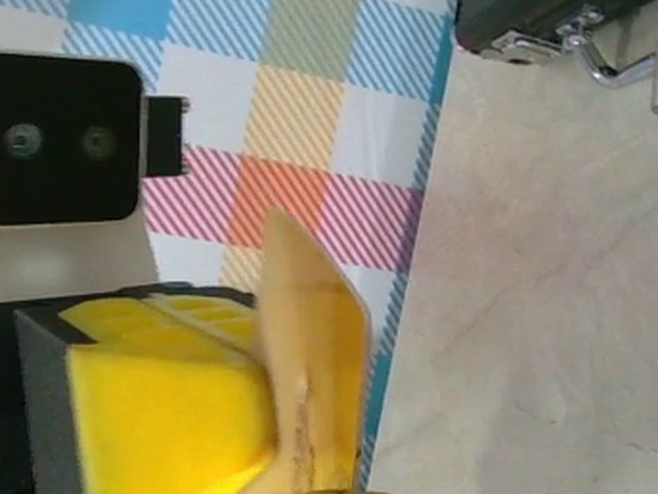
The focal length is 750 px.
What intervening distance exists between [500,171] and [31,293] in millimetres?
418

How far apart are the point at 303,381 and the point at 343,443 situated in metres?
0.013

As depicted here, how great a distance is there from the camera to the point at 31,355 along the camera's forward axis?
0.151 meters

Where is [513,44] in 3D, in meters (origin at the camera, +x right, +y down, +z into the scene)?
(0.113, -0.123, 0.458)

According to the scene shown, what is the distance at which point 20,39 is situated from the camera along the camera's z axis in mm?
662

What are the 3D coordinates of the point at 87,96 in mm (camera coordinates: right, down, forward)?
(-60, -37, 186)

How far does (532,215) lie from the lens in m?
0.491

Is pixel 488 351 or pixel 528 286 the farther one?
pixel 488 351

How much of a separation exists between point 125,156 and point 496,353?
1.203 ft

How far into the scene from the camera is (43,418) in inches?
5.73

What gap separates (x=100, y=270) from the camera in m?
0.194

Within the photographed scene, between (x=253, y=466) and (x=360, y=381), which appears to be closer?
(x=360, y=381)

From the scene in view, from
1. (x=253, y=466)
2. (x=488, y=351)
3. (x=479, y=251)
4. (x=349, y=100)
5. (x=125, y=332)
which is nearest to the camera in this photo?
(x=253, y=466)

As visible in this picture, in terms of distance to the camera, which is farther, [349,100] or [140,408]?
[349,100]

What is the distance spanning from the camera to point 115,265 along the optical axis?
19.6 centimetres

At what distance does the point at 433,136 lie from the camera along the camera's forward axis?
0.763m

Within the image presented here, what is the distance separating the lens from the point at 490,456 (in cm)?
49.3

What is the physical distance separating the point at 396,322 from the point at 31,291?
0.601 metres

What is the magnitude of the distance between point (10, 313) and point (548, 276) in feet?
1.161

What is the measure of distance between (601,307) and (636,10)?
16.5cm

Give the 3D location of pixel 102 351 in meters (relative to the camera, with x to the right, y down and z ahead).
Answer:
(-0.039, 0.018, 0.130)

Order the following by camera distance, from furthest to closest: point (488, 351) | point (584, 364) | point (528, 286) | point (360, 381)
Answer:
point (488, 351) > point (528, 286) > point (584, 364) > point (360, 381)

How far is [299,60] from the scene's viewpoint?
722 mm
